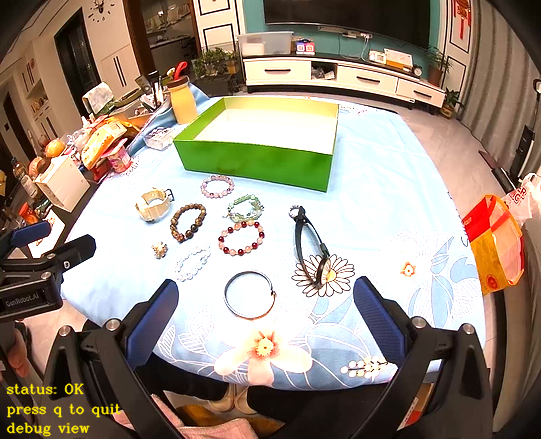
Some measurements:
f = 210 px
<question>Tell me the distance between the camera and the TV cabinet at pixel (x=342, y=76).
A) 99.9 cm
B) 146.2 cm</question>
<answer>B</answer>
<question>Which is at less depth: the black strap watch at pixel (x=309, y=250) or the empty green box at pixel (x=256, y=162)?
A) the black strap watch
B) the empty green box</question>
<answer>A</answer>
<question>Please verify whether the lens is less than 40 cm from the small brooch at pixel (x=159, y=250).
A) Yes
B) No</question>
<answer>A</answer>
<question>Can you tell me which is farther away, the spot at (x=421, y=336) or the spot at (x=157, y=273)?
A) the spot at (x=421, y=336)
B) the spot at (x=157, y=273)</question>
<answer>B</answer>
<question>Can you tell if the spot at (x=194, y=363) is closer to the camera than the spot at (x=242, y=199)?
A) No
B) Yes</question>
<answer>B</answer>
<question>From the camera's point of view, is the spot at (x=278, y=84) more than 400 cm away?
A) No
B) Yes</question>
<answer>A</answer>
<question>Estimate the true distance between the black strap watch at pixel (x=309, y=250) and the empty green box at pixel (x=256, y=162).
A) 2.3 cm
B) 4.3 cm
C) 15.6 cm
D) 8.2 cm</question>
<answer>C</answer>
